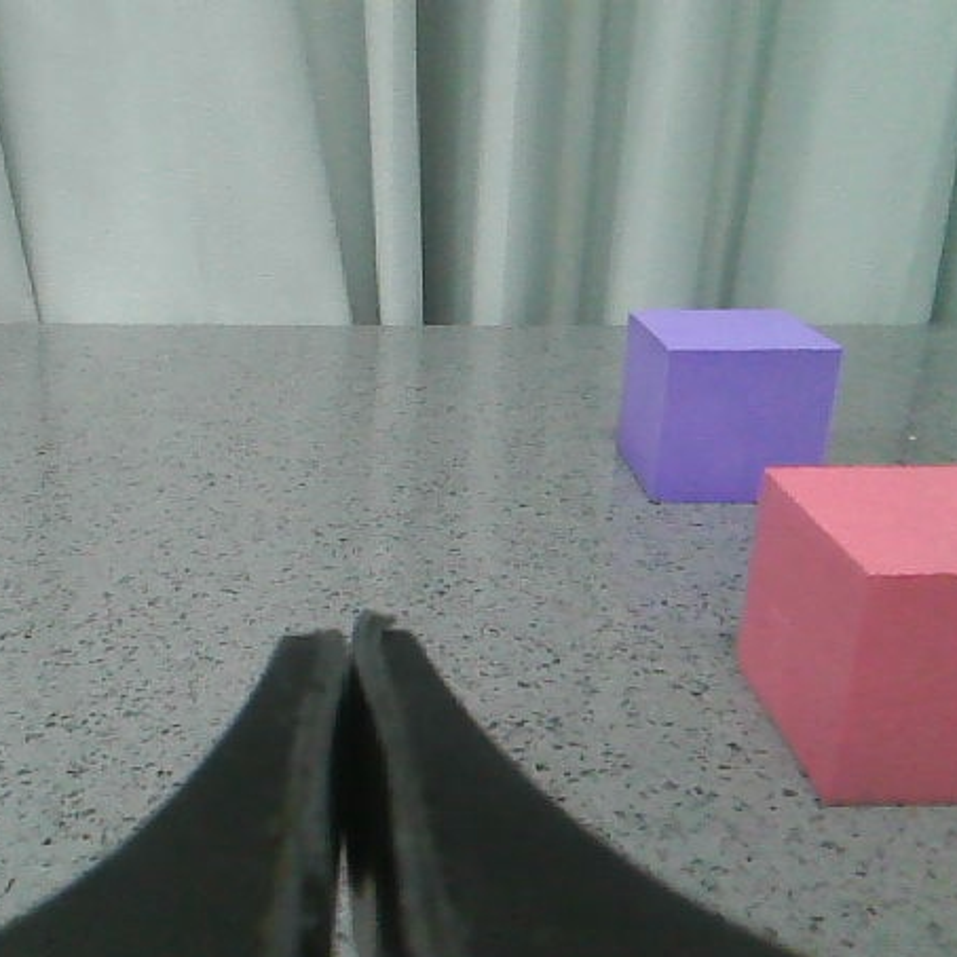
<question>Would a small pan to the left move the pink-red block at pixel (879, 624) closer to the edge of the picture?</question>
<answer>yes</answer>
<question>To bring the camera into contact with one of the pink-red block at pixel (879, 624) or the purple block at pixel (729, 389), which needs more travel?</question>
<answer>the purple block</answer>
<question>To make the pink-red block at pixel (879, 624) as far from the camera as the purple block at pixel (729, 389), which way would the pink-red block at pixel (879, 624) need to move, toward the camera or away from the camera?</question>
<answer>away from the camera</answer>
